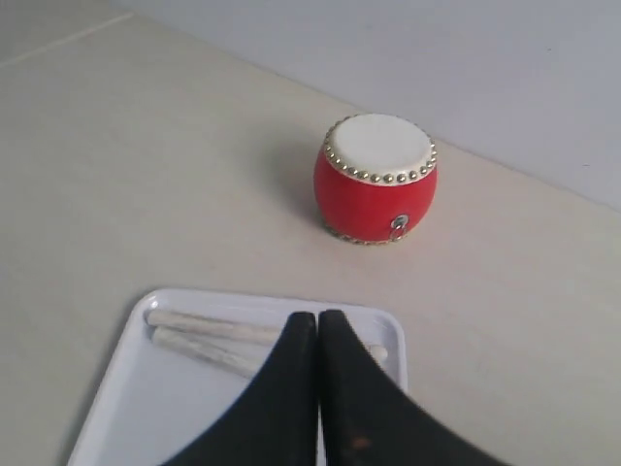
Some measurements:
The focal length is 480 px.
- Looking at a transparency of this image from its reverse side, is the tray @ (160,397) to the right or left?
- Right.
- Should someone behind the camera, looking the same way, grab the tray @ (160,397) with their left or right hand if they want to reach across their body?
- Right.
